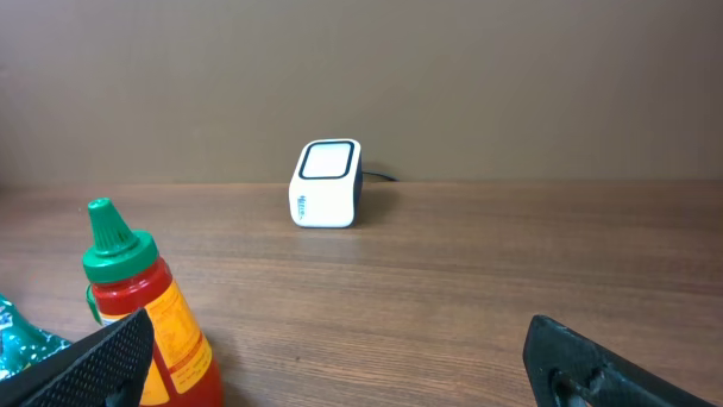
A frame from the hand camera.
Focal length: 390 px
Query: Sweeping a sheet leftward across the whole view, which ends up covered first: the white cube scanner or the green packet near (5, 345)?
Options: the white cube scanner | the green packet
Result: the white cube scanner
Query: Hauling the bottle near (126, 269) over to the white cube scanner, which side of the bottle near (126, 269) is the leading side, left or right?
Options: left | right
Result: right
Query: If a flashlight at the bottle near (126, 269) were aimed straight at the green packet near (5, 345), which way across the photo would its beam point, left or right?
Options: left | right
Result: left
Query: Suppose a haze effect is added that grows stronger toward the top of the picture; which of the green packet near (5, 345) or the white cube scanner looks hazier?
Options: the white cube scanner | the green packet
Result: the white cube scanner
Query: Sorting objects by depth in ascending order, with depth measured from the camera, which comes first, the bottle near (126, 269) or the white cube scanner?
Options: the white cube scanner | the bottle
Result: the bottle
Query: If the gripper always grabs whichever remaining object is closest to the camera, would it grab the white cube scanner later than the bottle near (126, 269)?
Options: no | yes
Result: yes
